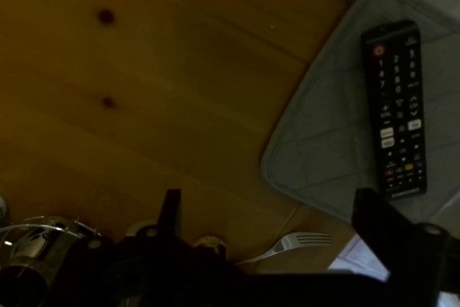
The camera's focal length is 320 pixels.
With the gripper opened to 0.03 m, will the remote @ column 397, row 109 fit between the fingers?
no
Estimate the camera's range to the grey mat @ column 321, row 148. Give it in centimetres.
31.8 cm
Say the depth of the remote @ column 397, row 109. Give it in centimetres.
27.2 cm
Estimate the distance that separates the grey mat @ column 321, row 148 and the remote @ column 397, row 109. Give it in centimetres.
7.4 cm
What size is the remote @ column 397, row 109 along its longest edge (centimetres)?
16.0 cm
